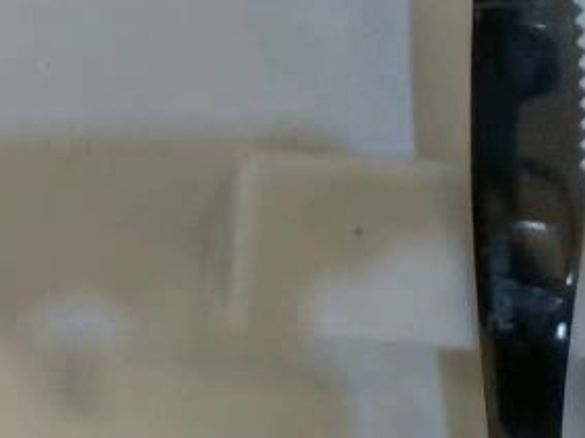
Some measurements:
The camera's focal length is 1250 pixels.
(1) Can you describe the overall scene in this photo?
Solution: The view is a blurry close-up of pale beige and greyish-white surfaces, with a pale square-cornered shape near the middle. A long, glossy dark item runs down the right side and shows bright reflections.
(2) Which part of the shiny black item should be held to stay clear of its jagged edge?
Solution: Its smooth lower part.
(3) Based on this photo, what's the distance between the point at (19, 56) and the spot at (540, 108)? Measure in m. Leave out the unit.
Solution: 0.091
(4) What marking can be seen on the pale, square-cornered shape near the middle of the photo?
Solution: It has a single small dark dot on it.
